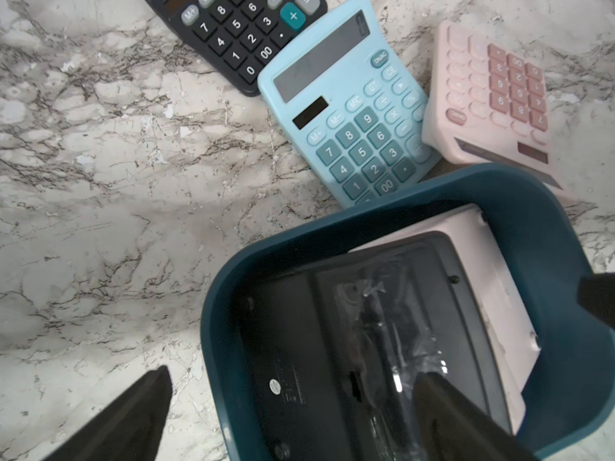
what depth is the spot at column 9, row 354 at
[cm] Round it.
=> 19 cm.
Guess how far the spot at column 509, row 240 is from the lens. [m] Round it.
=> 0.21 m.
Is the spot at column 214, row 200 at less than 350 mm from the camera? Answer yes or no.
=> Yes.
